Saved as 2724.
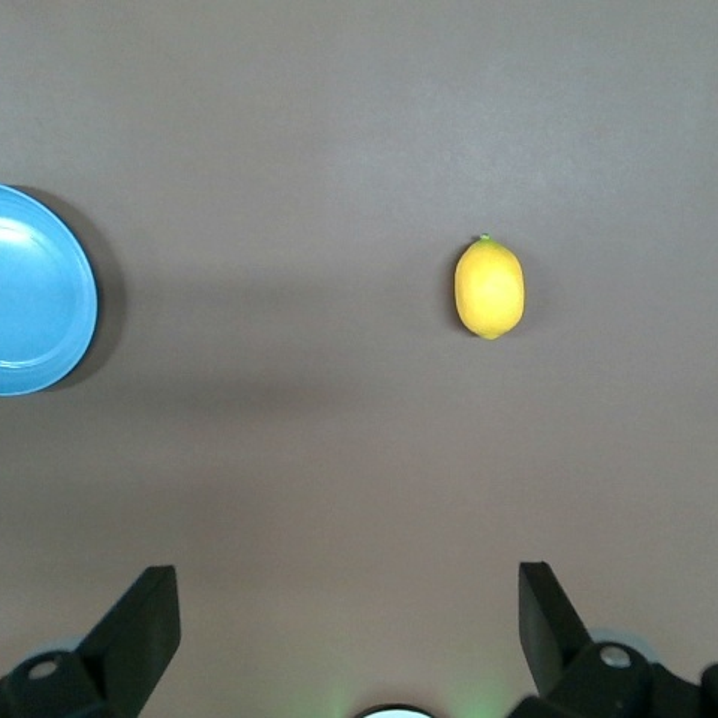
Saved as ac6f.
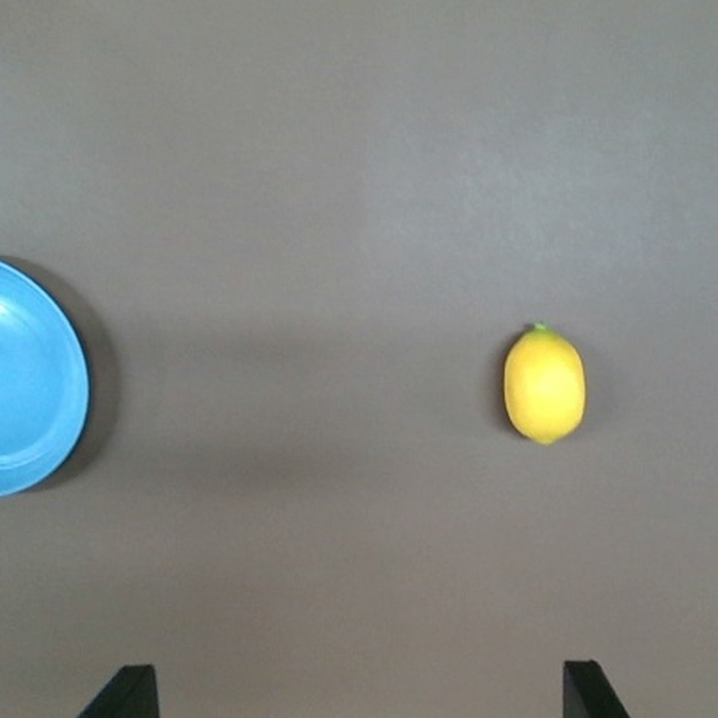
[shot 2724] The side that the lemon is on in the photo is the right.
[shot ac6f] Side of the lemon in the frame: right.
